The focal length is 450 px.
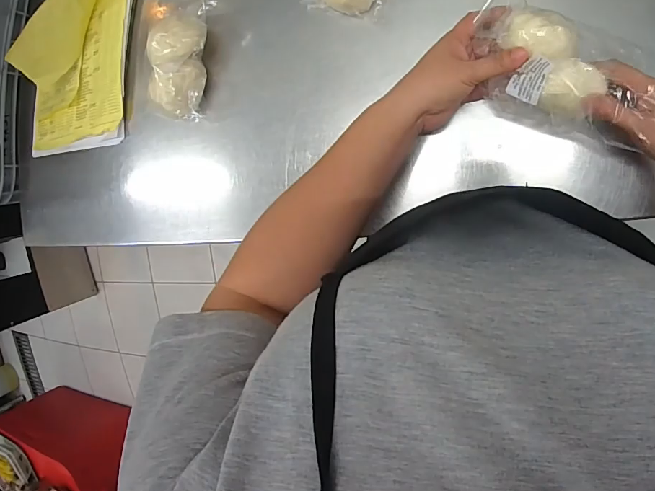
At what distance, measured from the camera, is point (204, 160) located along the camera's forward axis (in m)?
0.483

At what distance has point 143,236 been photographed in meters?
0.531

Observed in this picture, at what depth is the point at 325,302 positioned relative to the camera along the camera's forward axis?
0.644ft

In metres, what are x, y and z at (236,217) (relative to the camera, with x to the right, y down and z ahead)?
(-0.102, -0.028, 0.483)

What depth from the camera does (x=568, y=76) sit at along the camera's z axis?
0.940 ft

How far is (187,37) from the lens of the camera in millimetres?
415

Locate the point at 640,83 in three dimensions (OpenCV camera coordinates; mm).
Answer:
(241, -128, 268)

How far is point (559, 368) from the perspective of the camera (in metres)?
0.154

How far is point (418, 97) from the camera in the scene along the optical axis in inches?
13.02

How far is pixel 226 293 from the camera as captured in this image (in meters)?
0.327

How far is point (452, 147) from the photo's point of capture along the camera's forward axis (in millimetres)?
857

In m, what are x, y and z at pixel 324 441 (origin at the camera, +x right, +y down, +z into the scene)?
(-0.005, 0.074, 0.157)
